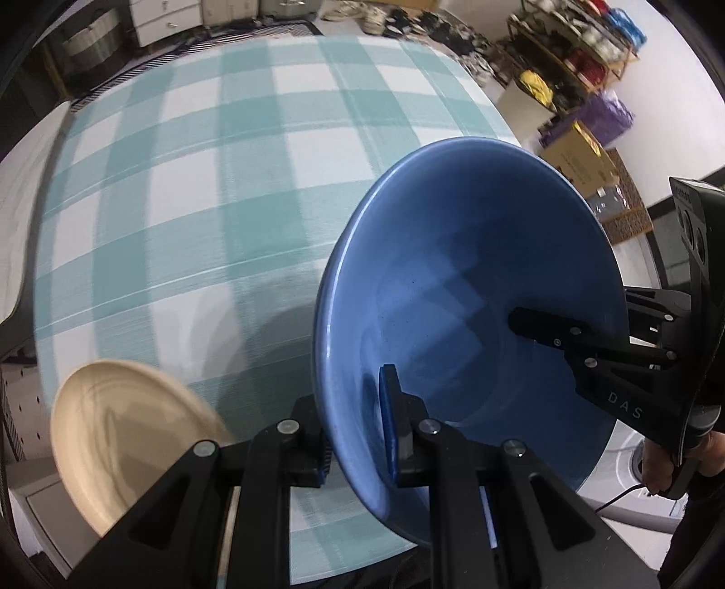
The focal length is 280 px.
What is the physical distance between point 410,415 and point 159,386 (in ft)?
0.55

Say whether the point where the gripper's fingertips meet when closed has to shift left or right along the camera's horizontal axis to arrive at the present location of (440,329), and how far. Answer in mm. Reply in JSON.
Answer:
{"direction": "right", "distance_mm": 48}

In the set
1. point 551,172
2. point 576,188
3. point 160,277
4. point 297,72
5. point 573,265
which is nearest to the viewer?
point 551,172

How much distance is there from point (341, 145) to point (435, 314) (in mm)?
205

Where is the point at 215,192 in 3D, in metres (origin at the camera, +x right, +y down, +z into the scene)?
(-0.133, -0.099, 0.216)

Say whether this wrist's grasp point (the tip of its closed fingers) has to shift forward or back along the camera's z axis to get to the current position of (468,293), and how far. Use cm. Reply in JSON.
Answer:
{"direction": "forward", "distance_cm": 3.4}

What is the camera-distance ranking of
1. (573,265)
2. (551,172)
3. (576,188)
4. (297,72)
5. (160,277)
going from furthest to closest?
(576,188)
(297,72)
(160,277)
(573,265)
(551,172)

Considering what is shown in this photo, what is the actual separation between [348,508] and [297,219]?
255 mm

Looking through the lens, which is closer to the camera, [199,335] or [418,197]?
[418,197]

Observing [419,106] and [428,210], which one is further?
[419,106]

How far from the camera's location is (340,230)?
0.772 feet

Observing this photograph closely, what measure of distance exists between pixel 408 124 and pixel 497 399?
306 millimetres

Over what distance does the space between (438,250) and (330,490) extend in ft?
0.66

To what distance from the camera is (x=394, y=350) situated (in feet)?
0.49

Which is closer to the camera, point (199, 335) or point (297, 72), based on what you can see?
point (199, 335)

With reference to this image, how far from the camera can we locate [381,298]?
0.14 metres

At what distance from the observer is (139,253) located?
18.9 cm

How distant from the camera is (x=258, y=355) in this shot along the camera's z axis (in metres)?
0.20

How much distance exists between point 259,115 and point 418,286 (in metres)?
0.26

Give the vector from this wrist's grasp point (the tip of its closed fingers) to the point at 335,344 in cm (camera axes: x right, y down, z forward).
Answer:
(-0.7, -2.3, -5.4)

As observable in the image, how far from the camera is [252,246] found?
215 mm

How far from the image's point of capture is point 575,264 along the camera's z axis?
130 mm

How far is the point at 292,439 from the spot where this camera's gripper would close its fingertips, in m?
0.06

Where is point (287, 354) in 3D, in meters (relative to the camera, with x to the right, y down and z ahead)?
(-0.056, 0.041, 0.206)

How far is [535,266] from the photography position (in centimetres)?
14.9

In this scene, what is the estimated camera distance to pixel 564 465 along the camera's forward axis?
0.349ft

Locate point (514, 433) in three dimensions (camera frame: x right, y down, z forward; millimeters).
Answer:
(99, 84, 144)
